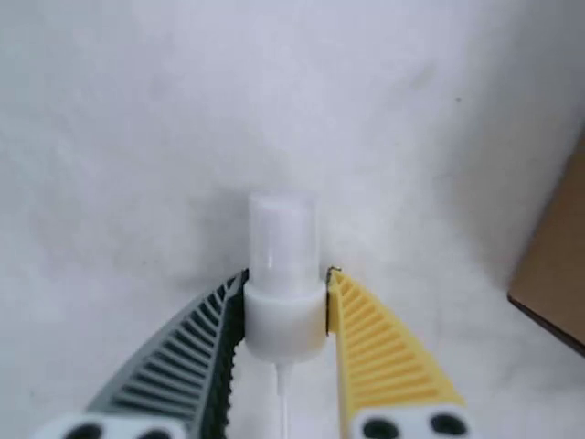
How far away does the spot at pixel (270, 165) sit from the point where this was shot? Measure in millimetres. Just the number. 122
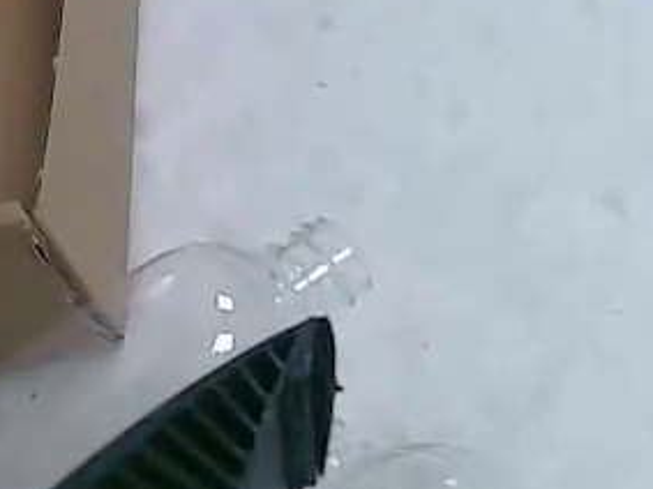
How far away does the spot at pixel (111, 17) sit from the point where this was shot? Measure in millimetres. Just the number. 256
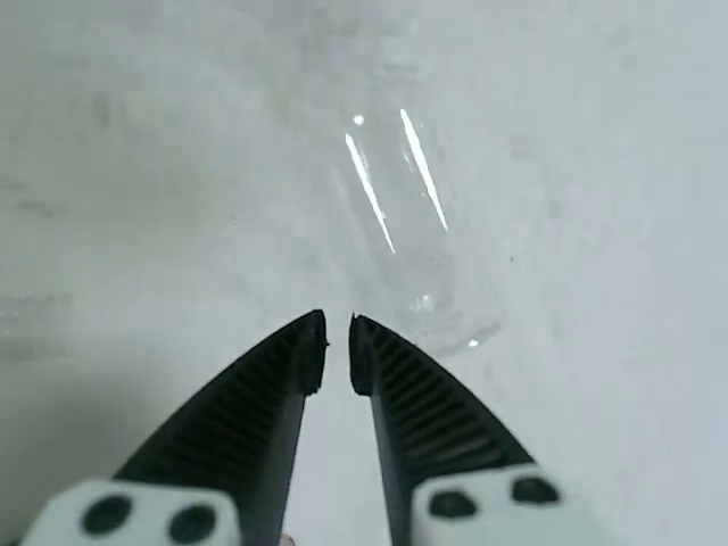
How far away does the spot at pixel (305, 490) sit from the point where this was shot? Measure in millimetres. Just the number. 197
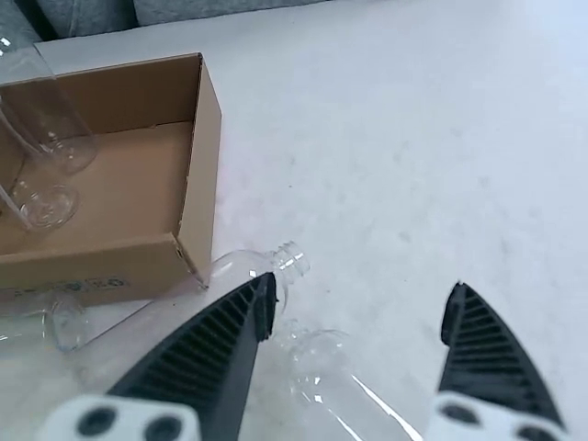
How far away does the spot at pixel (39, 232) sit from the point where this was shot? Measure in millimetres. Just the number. 274
